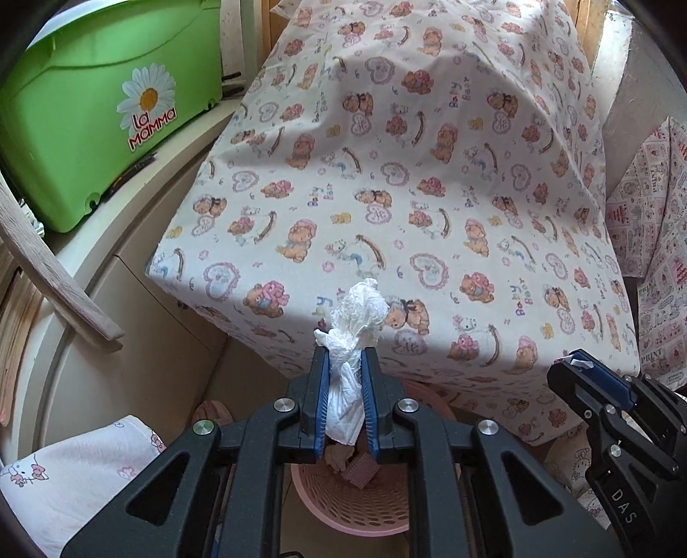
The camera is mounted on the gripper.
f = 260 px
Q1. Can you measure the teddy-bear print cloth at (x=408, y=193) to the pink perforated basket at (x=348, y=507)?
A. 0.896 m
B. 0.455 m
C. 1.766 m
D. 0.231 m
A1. B

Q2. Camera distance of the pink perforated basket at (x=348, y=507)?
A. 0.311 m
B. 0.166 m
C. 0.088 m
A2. A

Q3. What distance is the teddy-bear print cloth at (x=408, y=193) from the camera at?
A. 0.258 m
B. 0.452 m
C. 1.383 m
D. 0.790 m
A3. A

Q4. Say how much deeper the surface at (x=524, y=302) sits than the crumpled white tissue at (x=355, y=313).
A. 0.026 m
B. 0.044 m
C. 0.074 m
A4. C

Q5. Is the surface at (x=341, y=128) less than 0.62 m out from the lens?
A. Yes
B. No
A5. A

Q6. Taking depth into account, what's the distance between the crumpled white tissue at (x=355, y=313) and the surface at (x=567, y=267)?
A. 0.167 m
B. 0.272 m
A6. B

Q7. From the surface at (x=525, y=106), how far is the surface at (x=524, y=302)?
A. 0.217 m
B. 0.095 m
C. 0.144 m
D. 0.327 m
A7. A

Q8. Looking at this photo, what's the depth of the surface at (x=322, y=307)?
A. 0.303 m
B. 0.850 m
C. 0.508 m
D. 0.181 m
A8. D

